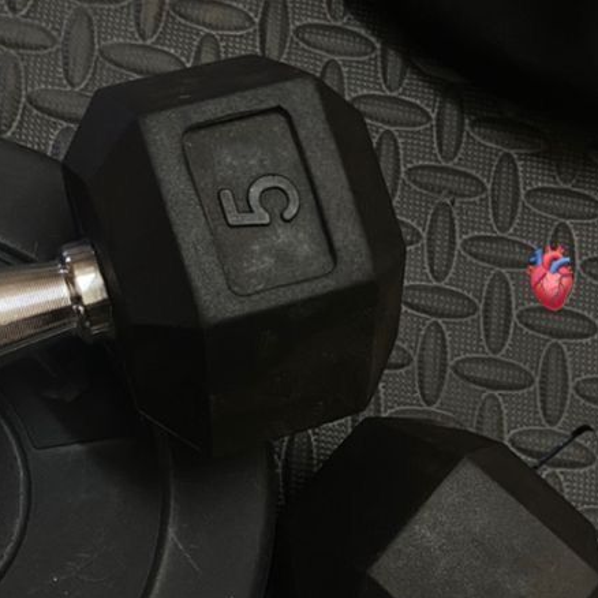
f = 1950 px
Q: What distance is the spot at pixel (x=462, y=287) from the camera at? Round it.
A: 0.64 m
Q: As seen in the photo, which lies farther from the camera: the hexagonal dumbbell head seen at (x=240, y=247) or the spot at pixel (x=107, y=32)?
A: the spot at pixel (x=107, y=32)
Q: How far back from the lens is the spot at pixel (x=548, y=29)? Round it.
A: 0.63 m
